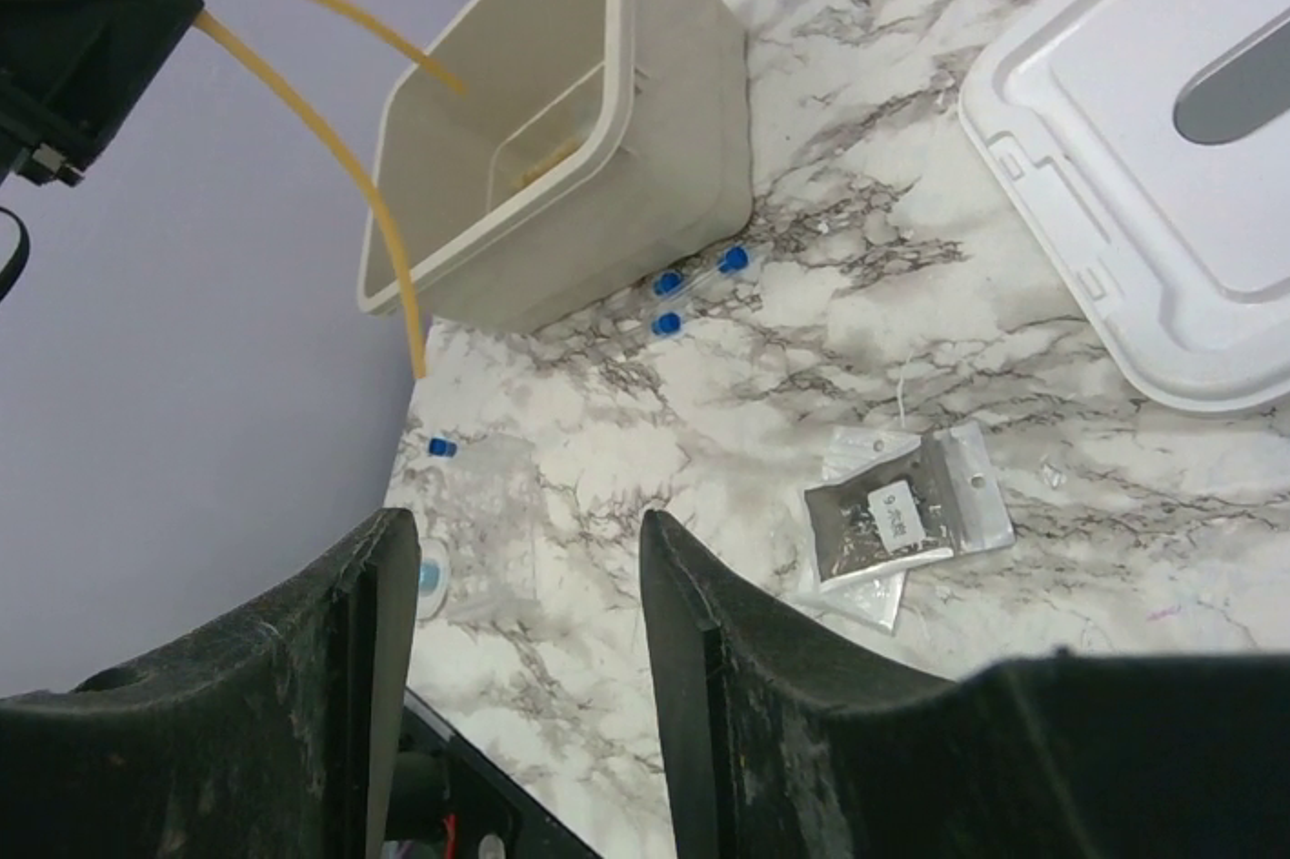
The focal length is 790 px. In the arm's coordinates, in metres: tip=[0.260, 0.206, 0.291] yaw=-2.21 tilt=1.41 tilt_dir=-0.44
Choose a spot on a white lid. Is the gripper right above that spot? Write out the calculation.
White lid: at (1169, 217)
Going straight down, the gripper lands at: (1084, 664)
Gap right in the image ≈ 0.079 m
Gap up in the image ≈ 0.158 m
Image right, in the arm's axes = (cos(yaw), sin(yaw)) = (cos(-2.21), sin(-2.21)) = (-0.597, -0.803)
Image up, in the arm's axes = (-sin(yaw), cos(yaw)) = (0.803, -0.597)
Move = gap right * image right + gap up * image up = 0.079 * (-0.597, -0.803) + 0.158 * (0.803, -0.597) = (0.080, -0.158) m
Target = tip + move = (0.260, 0.206) + (0.080, -0.158) = (0.340, 0.048) m
Distance to move = sqrt(0.080^2 + (-0.158)^2) = 0.177 m
Lined up (within 0.02 m)? 0.177 >= 0.02, so no
